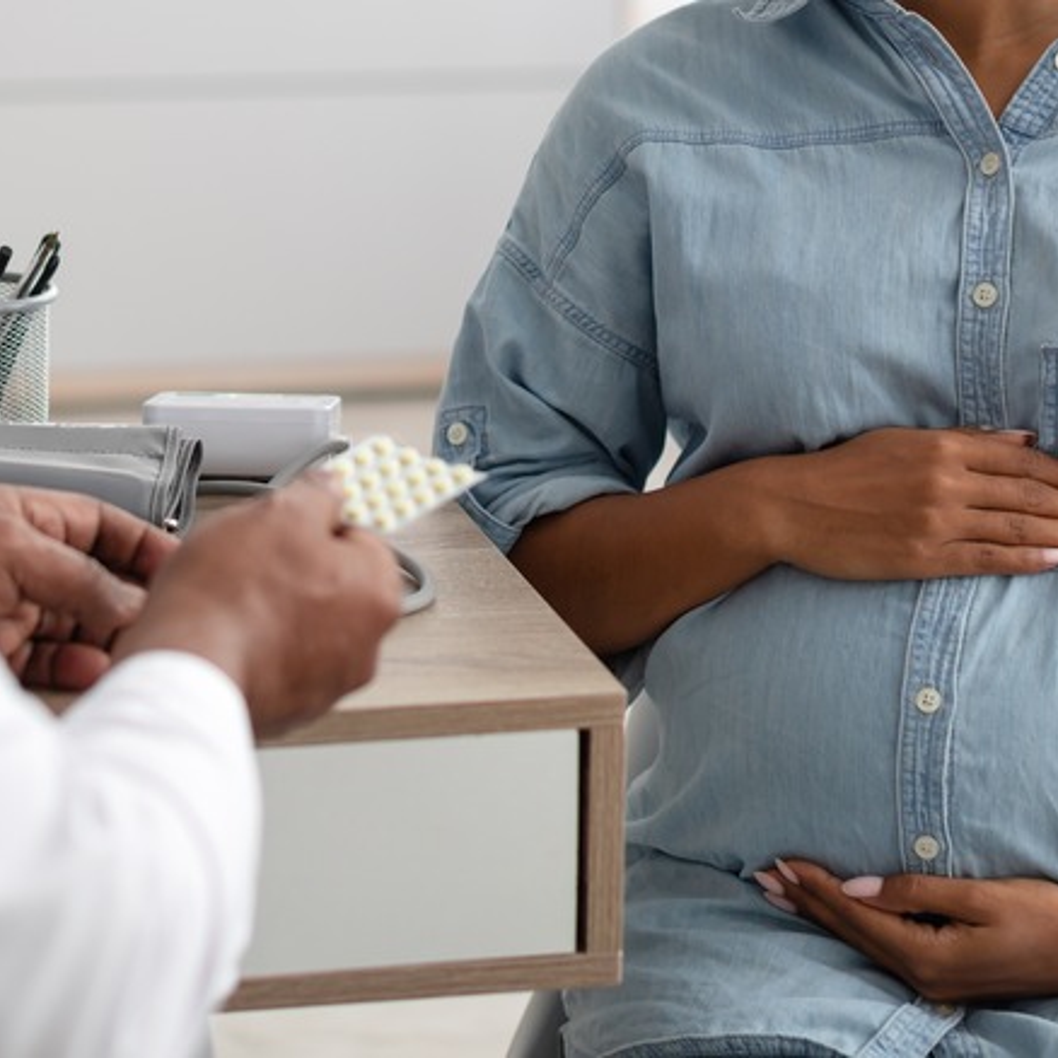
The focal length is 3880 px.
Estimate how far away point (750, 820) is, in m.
2.058
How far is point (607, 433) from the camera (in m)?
2.144
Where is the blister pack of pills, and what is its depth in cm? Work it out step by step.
Location: (394, 484)
Endpoints: (339, 484), (481, 479)
Span in pixels = √((481 - 339)² + (484 - 479)²) = 142 px
Actual span ≈ 6.5 cm
Distance from the camera = focal length × actual span / span in pixels = 3880 × 6.5 / 142 = 177.6 cm
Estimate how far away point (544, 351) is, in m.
2.126
